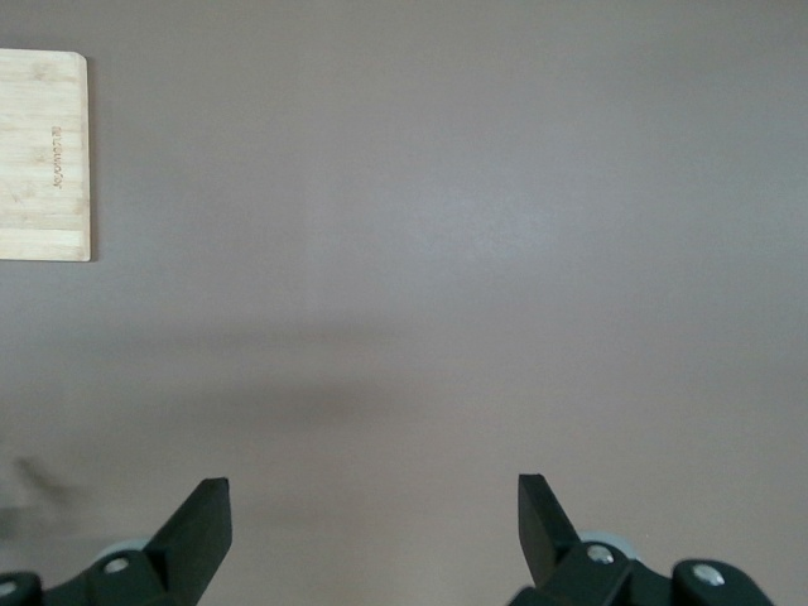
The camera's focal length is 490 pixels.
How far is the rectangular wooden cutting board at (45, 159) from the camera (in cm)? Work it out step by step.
True size ~ 23.9 cm
Endpoints: (45, 51), (45, 259)
Size in the image = 259 - 51 = 208 px
Depth = focal length * true size / size in the image = 490 * 23.9 / 208 = 56.3 cm
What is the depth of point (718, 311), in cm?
60.4
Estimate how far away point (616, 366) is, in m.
0.609
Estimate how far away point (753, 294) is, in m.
0.602
